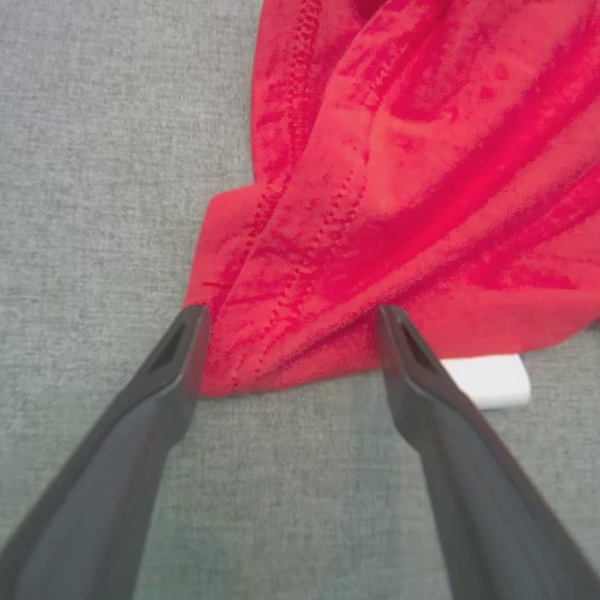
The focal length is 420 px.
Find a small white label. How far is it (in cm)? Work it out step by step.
Position in the image: (490, 381)
Opposite edges: (484, 355), (489, 410)
Apparent size = √((489 - 484)² + (410 - 355)²) = 55 px
True size ≈ 1.4 cm
Depth = focal length · true size / apparent size = 420 · 1.4 / 55 = 10.7 cm
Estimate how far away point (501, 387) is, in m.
0.10
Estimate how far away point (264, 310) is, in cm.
10.4
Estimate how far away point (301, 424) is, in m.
0.10
